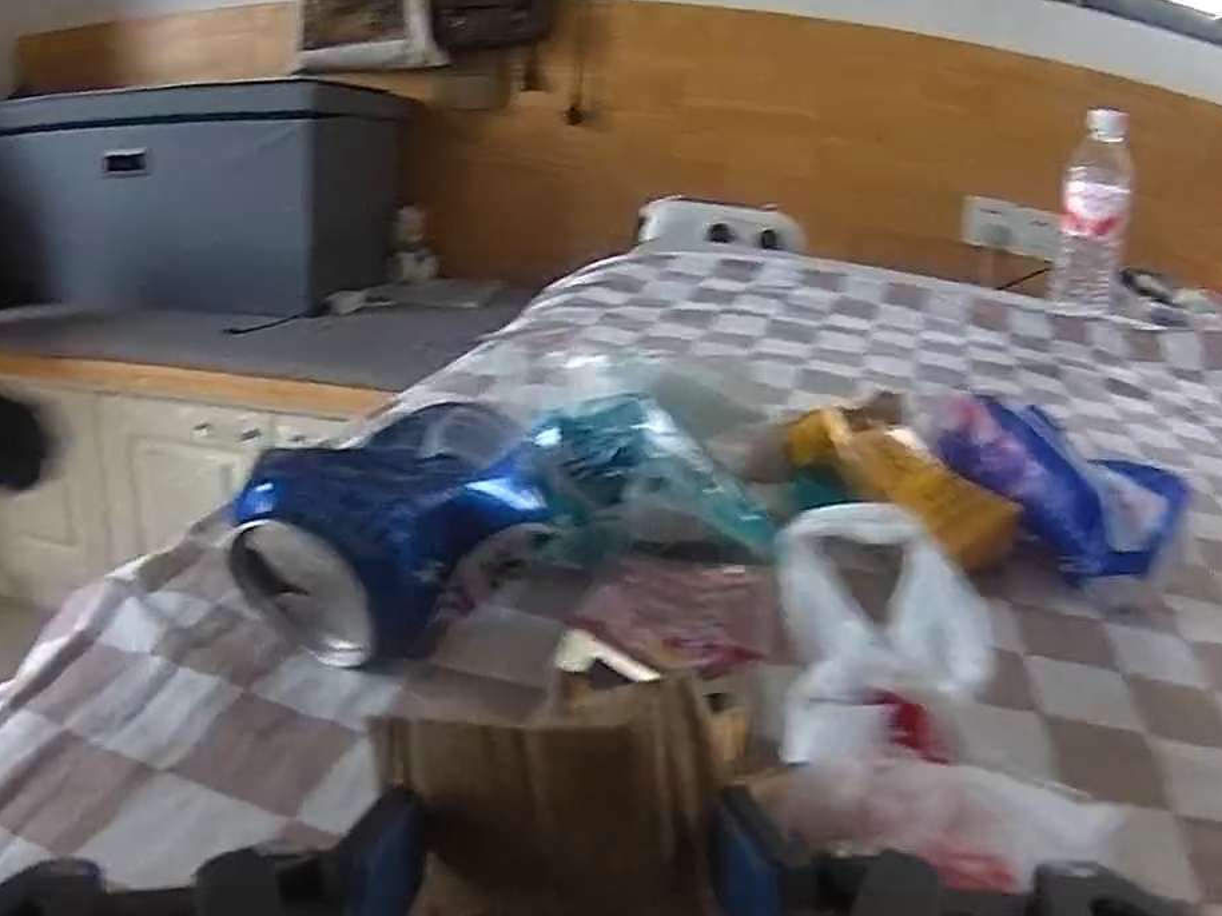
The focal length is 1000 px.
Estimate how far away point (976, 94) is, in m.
1.434
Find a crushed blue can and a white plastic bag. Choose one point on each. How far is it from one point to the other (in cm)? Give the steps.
Crushed blue can: at (386, 536), depth ≈ 26.8 cm
White plastic bag: at (927, 650), depth ≈ 24.7 cm
Difference in the image plane ≈ 14.6 cm
Depth difference = 26.8 - 24.7 = 2.1 cm
Straight-line distance = √(difference in the image plane² + depth difference²) = √(14.6² + 2.1²) = 14.8 cm
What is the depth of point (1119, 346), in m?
0.761
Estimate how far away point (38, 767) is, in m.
0.228
